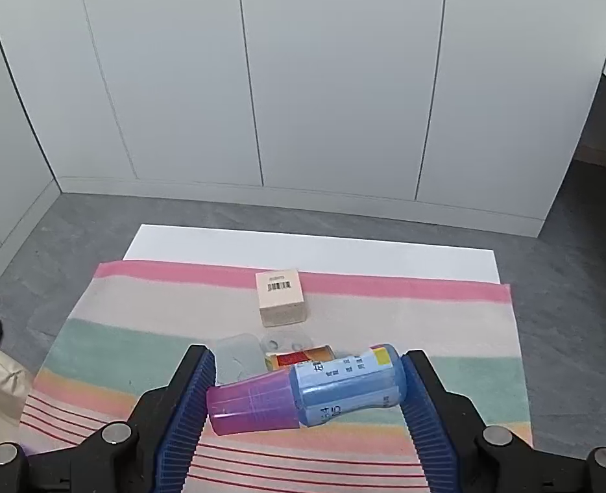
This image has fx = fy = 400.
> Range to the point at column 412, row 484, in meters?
0.338m
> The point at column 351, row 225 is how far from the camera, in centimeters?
123.2cm
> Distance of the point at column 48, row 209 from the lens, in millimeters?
1364mm
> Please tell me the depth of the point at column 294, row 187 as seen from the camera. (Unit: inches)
48.1in
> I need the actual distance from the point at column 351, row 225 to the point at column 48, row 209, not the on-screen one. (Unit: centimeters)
118.4cm
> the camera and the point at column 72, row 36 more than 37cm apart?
yes
